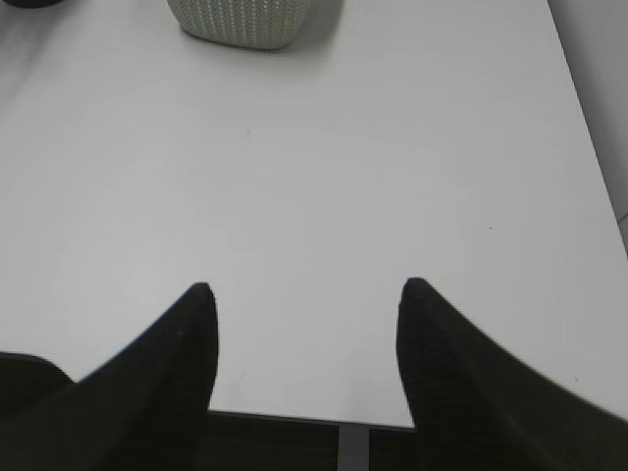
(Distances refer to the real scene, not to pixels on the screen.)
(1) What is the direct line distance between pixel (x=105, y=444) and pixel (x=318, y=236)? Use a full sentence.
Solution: The direct distance between pixel (x=105, y=444) and pixel (x=318, y=236) works out to 31.5 cm.
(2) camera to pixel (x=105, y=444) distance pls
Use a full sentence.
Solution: The camera is separated from pixel (x=105, y=444) by 6.0 cm.
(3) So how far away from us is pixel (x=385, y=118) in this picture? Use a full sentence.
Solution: The distance from the camera to pixel (x=385, y=118) is 44.6 cm.
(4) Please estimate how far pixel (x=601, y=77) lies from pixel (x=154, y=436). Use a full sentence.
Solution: The 3D distance between pixel (x=601, y=77) and pixel (x=154, y=436) comes to 53.0 cm.
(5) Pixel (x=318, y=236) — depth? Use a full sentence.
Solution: Pixel (x=318, y=236) lies at roughly 37.4 cm from the camera.
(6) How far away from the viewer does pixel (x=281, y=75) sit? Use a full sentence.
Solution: Pixel (x=281, y=75) sits 46.2 cm from the camera.
